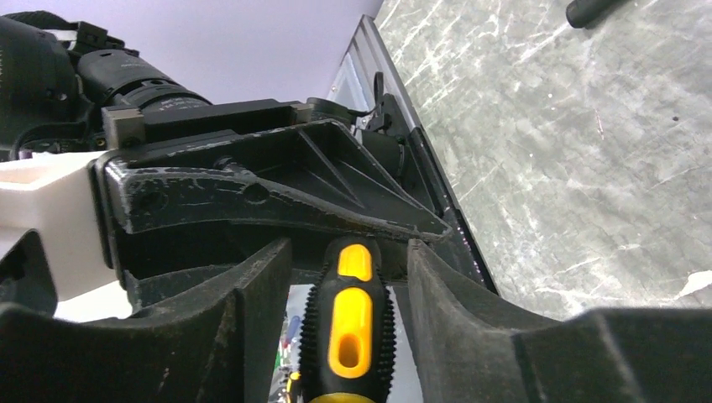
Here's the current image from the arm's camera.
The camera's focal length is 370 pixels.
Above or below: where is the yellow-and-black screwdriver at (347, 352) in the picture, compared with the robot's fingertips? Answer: below
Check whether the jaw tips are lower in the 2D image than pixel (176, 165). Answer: yes
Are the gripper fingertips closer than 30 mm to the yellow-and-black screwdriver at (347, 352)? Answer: no
